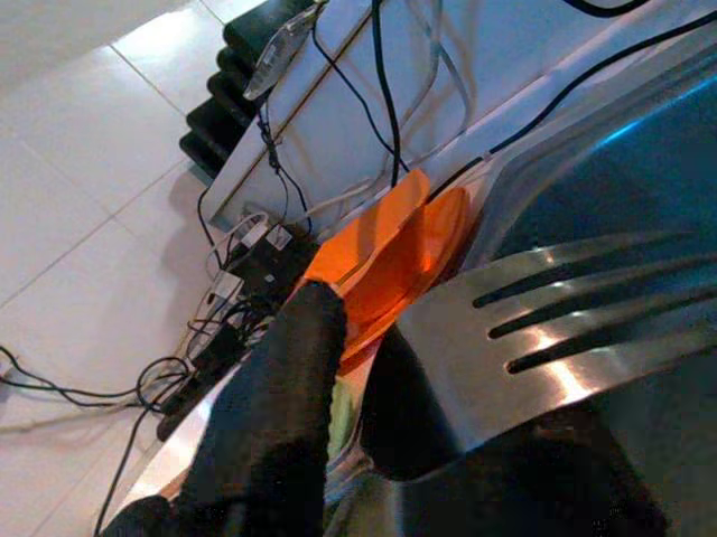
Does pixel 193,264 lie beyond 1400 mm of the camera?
No
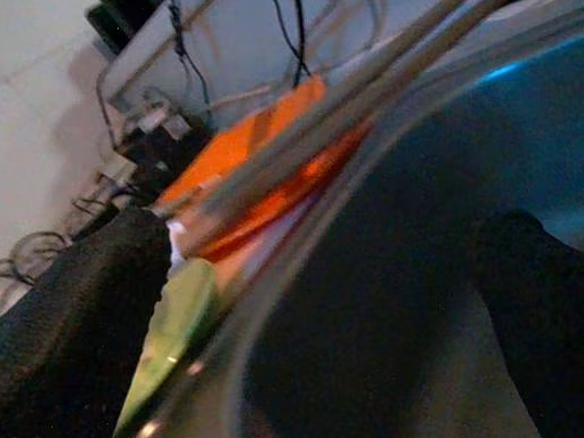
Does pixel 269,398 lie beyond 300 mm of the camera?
No
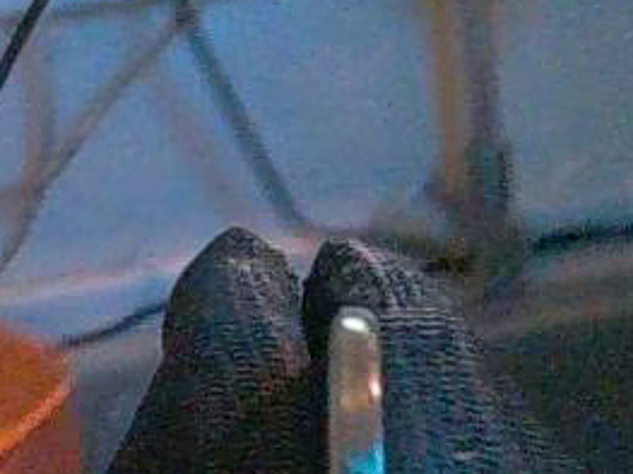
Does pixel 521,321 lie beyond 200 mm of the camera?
Yes
